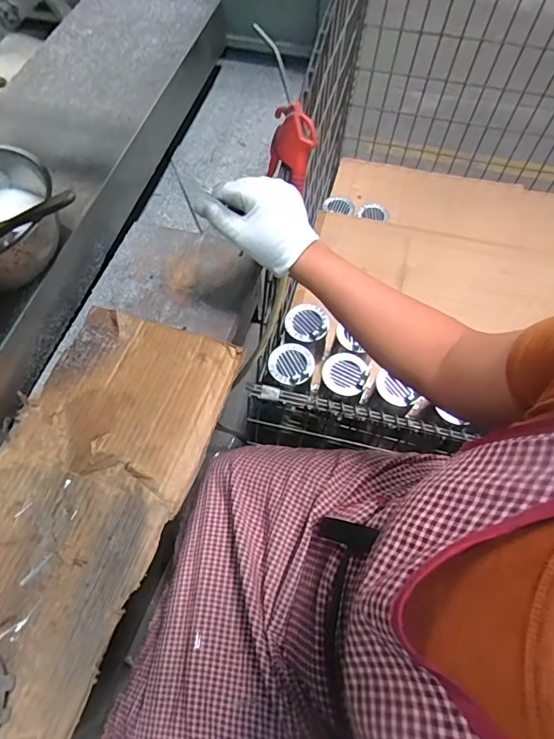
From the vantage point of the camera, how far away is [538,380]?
31.7cm

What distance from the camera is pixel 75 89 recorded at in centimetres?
71.9

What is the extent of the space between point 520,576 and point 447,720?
0.277 ft

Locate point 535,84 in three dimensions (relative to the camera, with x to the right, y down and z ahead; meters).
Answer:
(0.627, -0.692, 1.163)

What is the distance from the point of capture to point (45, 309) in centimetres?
56.0

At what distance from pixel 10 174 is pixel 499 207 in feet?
3.794

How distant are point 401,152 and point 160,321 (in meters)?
1.384

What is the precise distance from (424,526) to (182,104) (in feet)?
2.621

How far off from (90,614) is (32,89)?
2.501ft

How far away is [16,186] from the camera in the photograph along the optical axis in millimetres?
571

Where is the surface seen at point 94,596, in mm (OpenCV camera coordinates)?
(-175, 216, 415)

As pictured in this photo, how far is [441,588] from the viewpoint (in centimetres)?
27.8

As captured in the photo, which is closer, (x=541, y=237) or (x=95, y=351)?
(x=95, y=351)

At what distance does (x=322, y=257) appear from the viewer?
0.498 metres

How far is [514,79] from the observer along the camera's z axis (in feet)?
3.792

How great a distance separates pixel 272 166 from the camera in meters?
0.583

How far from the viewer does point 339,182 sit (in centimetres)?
140.4

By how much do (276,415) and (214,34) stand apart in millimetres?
780

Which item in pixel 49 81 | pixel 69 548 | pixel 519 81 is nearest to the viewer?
pixel 69 548

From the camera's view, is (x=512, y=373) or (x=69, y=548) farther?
(x=69, y=548)

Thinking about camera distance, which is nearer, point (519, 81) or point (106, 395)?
point (106, 395)

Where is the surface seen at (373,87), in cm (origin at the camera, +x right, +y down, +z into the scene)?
(26.2, -77.0, 128.7)

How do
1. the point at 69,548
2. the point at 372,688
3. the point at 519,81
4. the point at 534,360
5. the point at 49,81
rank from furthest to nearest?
1. the point at 519,81
2. the point at 49,81
3. the point at 69,548
4. the point at 534,360
5. the point at 372,688
